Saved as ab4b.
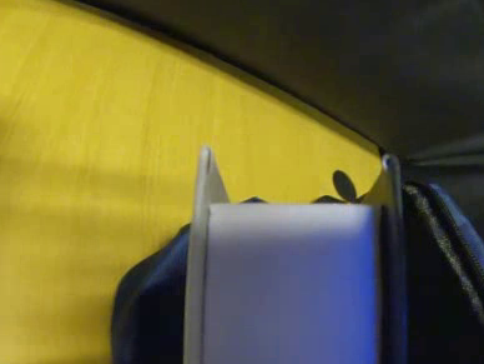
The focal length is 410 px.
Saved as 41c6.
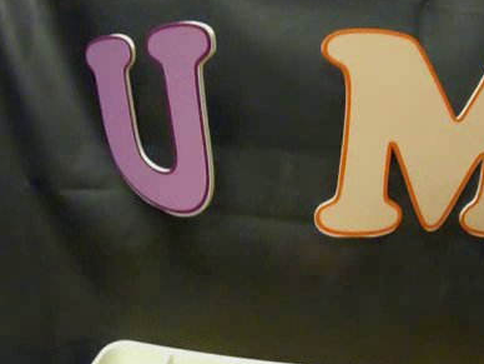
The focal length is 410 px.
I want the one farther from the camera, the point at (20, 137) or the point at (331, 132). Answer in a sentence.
Of the point at (20, 137) and the point at (331, 132), the more distant from the viewpoint is the point at (20, 137).
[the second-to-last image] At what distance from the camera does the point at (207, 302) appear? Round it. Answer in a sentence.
The z-distance from the camera to the point at (207, 302) is 7 centimetres.
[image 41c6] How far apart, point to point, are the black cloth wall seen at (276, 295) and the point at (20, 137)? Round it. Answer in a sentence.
The direct distance between the black cloth wall seen at (276, 295) and the point at (20, 137) works out to 54 centimetres.
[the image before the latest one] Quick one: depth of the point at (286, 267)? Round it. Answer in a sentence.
The camera is separated from the point at (286, 267) by 7 centimetres.
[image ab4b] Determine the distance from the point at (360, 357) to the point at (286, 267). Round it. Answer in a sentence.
The Euclidean distance from the point at (360, 357) to the point at (286, 267) measures 2 centimetres.
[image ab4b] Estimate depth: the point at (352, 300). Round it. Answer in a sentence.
The depth of the point at (352, 300) is 6 centimetres.
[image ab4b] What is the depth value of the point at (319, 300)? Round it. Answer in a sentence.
By my estimate, the point at (319, 300) is 6 centimetres from the camera.
